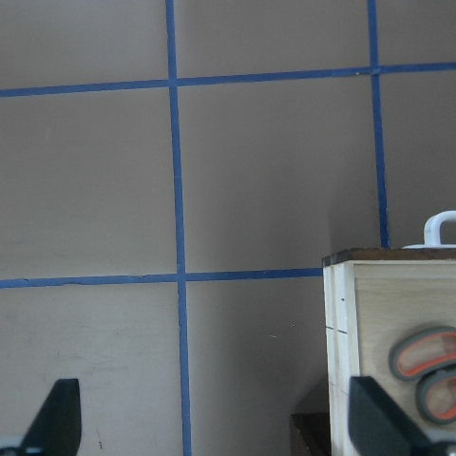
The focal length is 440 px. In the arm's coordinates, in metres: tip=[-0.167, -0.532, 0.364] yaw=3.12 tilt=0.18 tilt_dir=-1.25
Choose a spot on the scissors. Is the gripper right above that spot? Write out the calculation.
Scissors: pixel (439, 355)
Where the gripper would land: (207, 298)
Offset right in the picture ≈ 0.205 m
Offset up in the picture ≈ -0.042 m
Picture right, in the arm's axes = (cos(yaw), sin(yaw)) = (cos(3.12), sin(3.12)) = (-1.000, 0.022)
Picture up, in the arm's axes = (-sin(yaw), cos(yaw)) = (-0.022, -1.000)
Move = offset right × picture right + offset up × picture up = 0.205 × (-1.000, 0.022) + (-0.042) × (-0.022, -1.000) = (-0.204, 0.047) m
Goal = tip + move = (-0.167, -0.532) + (-0.204, 0.047) = (-0.371, -0.485) m
Length of the move = √((-0.204)² + 0.047²) = 0.209 m
Lined up (within 0.02 m)? 0.209 ≥ 0.02, so no
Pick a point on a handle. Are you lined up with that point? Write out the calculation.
Handle: pixel (446, 391)
Where the gripper would land: (207, 298)
Offset right in the picture ≈ 0.210 m
Offset up in the picture ≈ -0.073 m
Picture right, in the arm's axes = (cos(yaw), sin(yaw)) = (cos(3.12), sin(3.12)) = (-1.000, 0.022)
Picture up, in the arm's axes = (-sin(yaw), cos(yaw)) = (-0.022, -1.000)
Move = offset right × picture right + offset up × picture up = 0.210 × (-1.000, 0.022) + (-0.073) × (-0.022, -1.000) = (-0.208, 0.078) m
Goal = tip + move = (-0.167, -0.532) + (-0.208, 0.078) = (-0.375, -0.454) m
Length of the move = √((-0.208)² + 0.078²) = 0.222 m
Lined up (within 0.02 m)? 0.222 ≥ 0.02, so no
